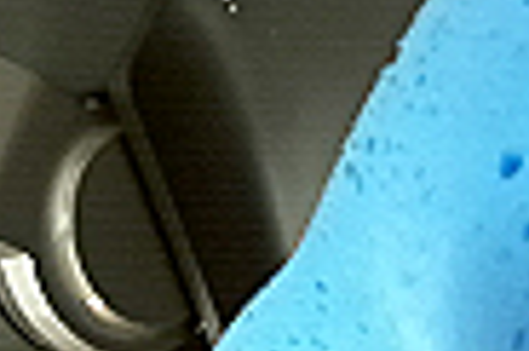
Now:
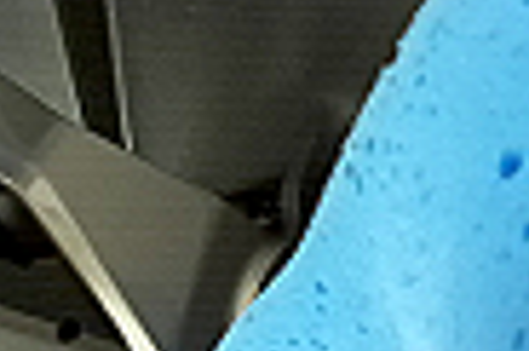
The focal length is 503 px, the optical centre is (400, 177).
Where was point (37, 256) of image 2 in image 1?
out of view
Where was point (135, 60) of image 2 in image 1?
out of view
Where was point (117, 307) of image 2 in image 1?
out of view
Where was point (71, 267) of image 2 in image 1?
out of view
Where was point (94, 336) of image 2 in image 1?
out of view
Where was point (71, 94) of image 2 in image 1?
out of view
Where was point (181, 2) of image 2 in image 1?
out of view
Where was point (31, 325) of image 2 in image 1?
out of view
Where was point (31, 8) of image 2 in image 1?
out of view
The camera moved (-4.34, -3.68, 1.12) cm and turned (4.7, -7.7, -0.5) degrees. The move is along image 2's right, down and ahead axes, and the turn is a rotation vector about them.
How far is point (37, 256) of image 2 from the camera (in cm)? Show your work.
Match in image 1: out of view, so can't triangulate
Depth ≈ 19.1 cm
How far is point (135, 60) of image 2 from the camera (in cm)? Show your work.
Match in image 1: out of view, so can't triangulate
Depth ≈ 37.0 cm
